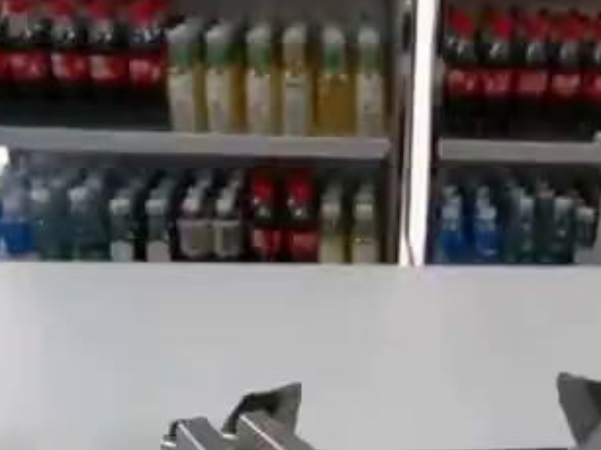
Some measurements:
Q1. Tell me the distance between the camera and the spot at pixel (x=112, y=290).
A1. 22.2 in

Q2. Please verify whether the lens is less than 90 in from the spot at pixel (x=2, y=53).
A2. yes

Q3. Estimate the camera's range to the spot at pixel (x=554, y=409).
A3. 15.4 in

